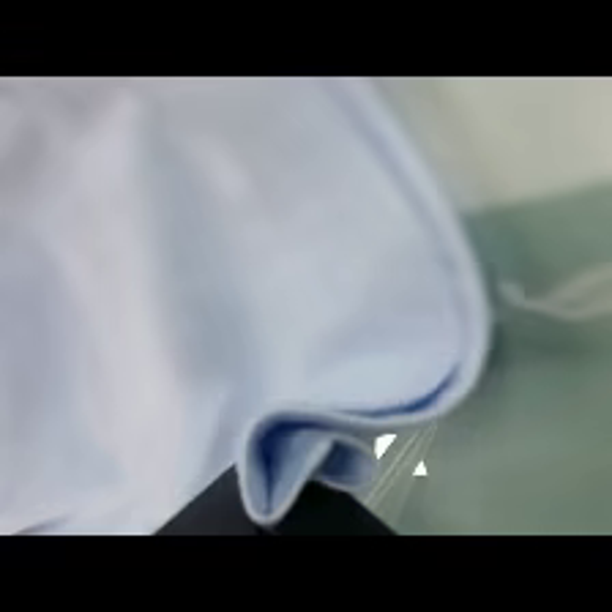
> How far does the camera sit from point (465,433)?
roughly 6.0 inches
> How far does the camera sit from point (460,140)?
roughly 4.5 inches
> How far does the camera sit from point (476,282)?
roughly 5.0 inches
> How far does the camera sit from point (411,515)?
roughly 7.1 inches
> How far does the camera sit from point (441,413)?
roughly 6.0 inches
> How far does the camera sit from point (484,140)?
roughly 4.4 inches
